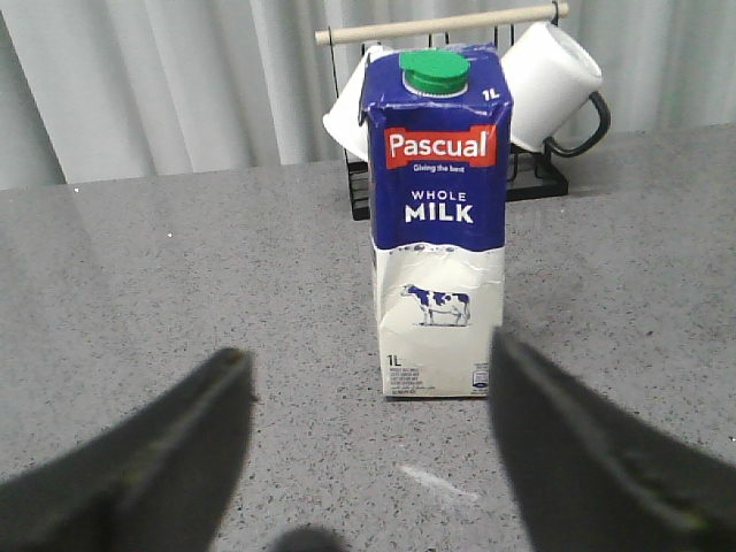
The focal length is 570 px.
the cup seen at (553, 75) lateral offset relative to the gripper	16.4 cm to the right
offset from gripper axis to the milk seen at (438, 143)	3.7 cm to the right, then 2.5 cm up
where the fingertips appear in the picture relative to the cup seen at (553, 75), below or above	below
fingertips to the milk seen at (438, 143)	18.4 cm
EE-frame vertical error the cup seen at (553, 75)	4.3 cm up
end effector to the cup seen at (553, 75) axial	41.1 cm
